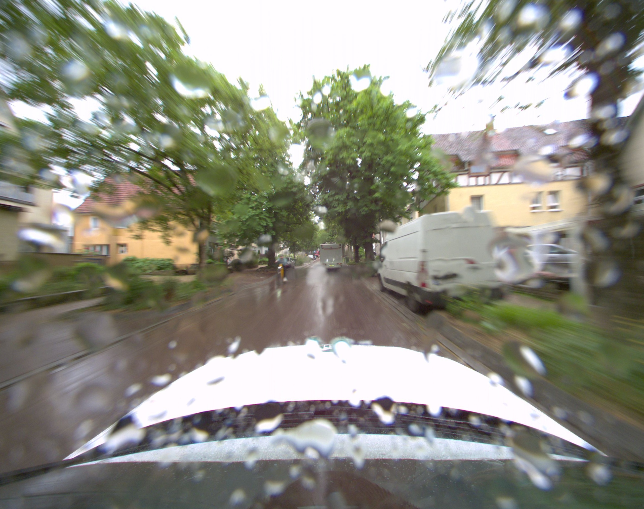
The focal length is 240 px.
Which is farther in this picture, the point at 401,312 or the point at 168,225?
the point at 168,225

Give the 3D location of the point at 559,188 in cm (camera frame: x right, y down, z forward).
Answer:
(1496, -408, 1547)

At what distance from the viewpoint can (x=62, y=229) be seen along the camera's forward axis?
1350 cm

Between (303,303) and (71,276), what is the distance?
9890mm

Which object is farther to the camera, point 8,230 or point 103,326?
point 8,230

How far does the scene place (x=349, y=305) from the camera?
7.24 m

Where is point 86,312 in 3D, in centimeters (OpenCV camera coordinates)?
(-593, 144, 595)

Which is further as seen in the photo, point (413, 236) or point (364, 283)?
point (364, 283)

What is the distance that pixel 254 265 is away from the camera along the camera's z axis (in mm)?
27815

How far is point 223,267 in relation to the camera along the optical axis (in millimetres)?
20020

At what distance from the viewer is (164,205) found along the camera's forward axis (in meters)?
9.76

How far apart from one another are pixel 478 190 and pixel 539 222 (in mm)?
4179

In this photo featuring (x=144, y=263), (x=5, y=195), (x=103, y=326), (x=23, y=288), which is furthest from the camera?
(x=144, y=263)

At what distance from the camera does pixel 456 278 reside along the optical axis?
5.50 m

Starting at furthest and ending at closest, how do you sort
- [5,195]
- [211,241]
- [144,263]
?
[211,241], [144,263], [5,195]

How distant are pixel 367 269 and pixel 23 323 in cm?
1456

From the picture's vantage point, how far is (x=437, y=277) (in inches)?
220

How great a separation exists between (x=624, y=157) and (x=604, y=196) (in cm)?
48

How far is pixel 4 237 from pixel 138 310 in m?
8.34

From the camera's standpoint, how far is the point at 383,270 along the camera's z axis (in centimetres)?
927

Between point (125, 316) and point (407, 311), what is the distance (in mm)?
7192

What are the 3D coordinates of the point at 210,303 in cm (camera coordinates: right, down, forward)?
(-396, 169, 823)

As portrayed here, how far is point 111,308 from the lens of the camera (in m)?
6.23
